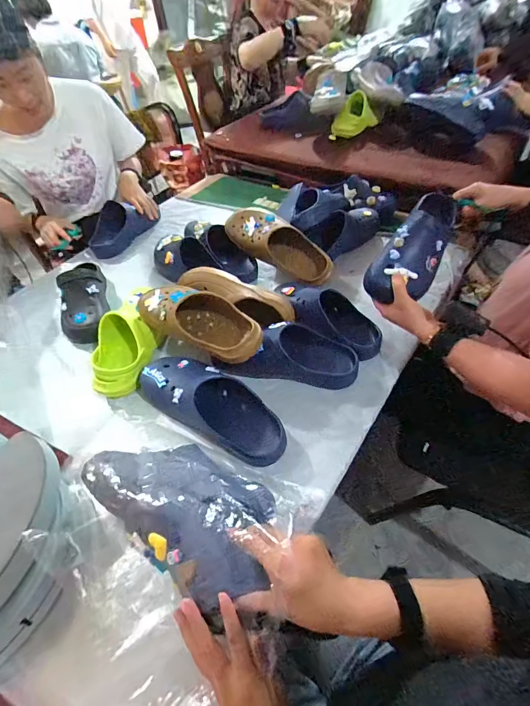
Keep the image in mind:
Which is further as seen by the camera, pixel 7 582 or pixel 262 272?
pixel 262 272

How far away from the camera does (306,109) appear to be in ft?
3.799

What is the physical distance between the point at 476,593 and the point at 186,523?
318 mm

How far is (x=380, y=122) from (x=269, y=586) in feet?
4.217

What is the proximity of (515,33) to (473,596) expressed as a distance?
1.872 meters

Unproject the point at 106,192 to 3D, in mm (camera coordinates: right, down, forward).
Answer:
(-498, -502, 1094)

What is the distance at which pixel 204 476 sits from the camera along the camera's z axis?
1.550 ft

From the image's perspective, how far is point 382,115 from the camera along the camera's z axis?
43.34 inches

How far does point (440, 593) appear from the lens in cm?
38.1

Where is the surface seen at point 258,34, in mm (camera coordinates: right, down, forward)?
(-24, -1166, 1278)

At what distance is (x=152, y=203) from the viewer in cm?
105.7

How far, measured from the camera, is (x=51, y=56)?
70.71 inches

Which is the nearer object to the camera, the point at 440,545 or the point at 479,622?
the point at 479,622

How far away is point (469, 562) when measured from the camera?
95.9 cm

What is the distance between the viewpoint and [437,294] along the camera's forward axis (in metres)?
0.794

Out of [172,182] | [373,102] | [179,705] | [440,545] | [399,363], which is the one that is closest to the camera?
[179,705]

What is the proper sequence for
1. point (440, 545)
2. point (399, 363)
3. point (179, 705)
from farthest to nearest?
point (440, 545) > point (399, 363) > point (179, 705)

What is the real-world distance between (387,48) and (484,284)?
1018 mm

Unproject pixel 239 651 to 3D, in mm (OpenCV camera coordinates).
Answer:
(-25, 297, 347)

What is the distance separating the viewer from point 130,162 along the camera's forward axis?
3.674 feet

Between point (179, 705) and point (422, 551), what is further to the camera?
point (422, 551)

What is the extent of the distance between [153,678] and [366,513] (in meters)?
0.830

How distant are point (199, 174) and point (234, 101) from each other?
1.157ft
